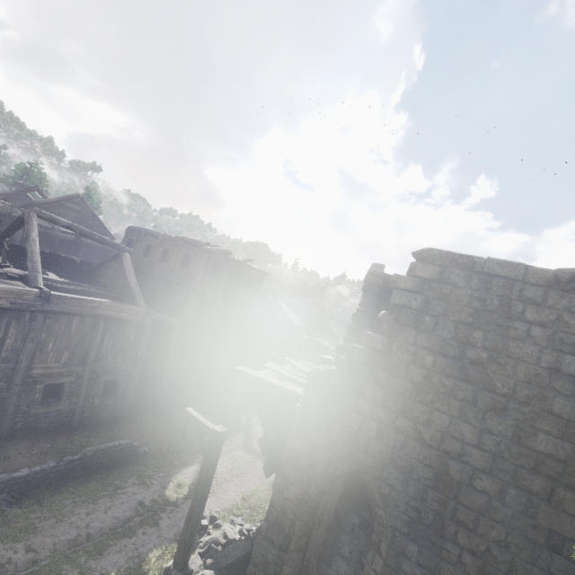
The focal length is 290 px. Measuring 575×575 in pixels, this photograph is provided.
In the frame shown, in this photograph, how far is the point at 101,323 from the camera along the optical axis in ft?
43.7

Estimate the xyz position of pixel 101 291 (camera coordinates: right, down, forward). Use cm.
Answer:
(-1008, 22, 1555)

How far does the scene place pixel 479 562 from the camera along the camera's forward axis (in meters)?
5.95

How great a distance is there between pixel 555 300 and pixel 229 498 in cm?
1302

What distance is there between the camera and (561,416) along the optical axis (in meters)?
5.72

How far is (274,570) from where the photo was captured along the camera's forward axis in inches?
300

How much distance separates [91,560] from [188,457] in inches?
236

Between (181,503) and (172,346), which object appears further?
(172,346)

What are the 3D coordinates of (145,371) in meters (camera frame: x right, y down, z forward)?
(-10.05, 5.93, 20.30)

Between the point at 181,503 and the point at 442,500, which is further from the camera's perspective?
the point at 181,503

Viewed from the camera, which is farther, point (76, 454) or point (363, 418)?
point (76, 454)

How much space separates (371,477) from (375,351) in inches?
118

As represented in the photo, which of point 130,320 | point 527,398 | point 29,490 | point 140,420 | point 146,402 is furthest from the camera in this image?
point 146,402

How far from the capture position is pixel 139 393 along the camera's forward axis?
18.3 m

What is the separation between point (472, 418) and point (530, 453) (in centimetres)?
112

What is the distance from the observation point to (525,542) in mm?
5707

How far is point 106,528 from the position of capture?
8.86 m

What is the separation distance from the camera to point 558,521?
552 centimetres

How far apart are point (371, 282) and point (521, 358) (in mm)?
5901

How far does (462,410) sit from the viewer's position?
6.44 m

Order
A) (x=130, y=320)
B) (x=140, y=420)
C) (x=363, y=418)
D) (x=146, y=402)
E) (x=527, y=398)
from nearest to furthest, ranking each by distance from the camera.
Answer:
(x=527, y=398), (x=363, y=418), (x=130, y=320), (x=140, y=420), (x=146, y=402)

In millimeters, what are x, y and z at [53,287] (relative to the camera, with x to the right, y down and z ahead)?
(-11003, 21, 13516)

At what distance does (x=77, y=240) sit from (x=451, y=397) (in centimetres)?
3048
